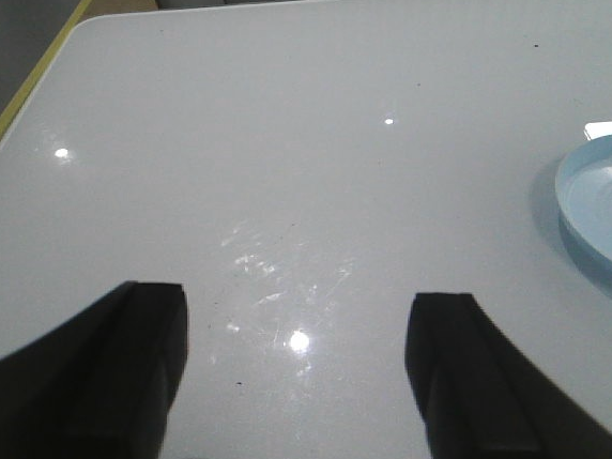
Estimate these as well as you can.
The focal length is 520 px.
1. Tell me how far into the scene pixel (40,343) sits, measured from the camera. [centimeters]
8.5 centimeters
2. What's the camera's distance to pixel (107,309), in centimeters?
9.8 centimeters
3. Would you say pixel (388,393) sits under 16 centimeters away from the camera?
no
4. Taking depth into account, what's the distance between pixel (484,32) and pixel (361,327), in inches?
18.2 inches
